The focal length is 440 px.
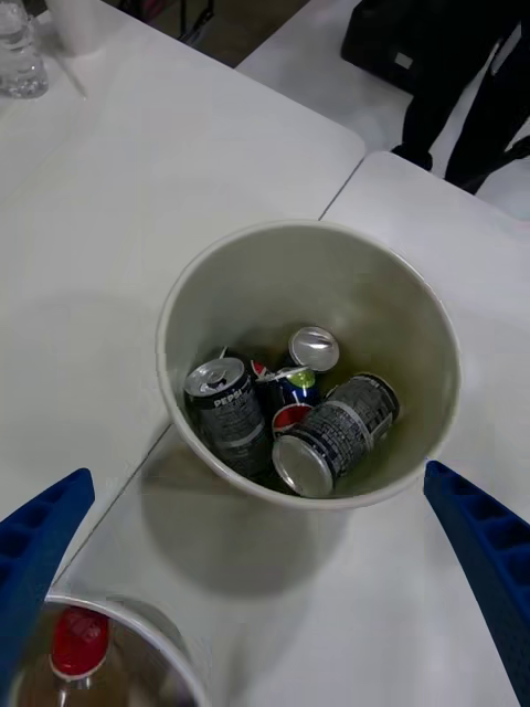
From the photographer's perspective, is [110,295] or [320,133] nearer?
[110,295]

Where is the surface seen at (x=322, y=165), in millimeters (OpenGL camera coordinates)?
(92, 295, -669)

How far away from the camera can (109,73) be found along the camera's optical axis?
0.70 meters

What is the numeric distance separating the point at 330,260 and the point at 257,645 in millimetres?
362

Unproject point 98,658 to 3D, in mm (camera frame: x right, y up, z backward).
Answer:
(-97, -178, -252)

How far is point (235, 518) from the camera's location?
450mm

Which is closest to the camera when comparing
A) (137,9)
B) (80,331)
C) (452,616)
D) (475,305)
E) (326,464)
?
(326,464)

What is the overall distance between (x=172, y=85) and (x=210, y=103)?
71mm

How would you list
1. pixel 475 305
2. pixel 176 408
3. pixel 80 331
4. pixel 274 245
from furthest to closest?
pixel 475 305 → pixel 80 331 → pixel 274 245 → pixel 176 408

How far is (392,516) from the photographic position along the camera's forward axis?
472mm

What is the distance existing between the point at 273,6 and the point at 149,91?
2.08 metres

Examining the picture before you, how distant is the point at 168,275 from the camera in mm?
558

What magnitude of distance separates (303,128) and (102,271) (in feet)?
1.32

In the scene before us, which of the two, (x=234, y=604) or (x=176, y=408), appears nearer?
(x=176, y=408)

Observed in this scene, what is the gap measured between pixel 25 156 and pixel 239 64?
1790mm

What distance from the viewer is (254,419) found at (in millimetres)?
335

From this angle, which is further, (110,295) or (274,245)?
(110,295)

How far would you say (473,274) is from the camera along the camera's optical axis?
61.9cm

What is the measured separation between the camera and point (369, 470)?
1.067ft

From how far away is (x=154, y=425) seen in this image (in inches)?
18.87

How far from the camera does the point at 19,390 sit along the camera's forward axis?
479 mm

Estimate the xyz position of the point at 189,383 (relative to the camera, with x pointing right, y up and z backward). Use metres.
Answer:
(-0.057, -0.021, -0.332)

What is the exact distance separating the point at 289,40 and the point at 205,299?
2372 mm
